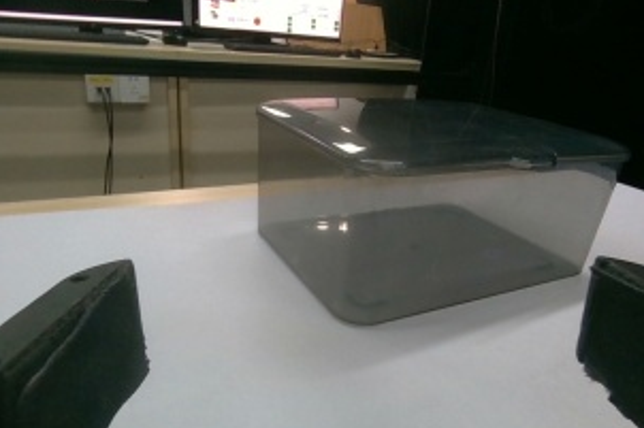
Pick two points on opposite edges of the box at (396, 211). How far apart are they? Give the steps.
Actual span: about 25.5 cm
Endpoints: (259, 211), (604, 211)
Span in pixels = 604 - 259 = 345 px
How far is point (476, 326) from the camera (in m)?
0.286
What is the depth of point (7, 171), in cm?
129.5
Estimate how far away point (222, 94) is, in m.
1.518
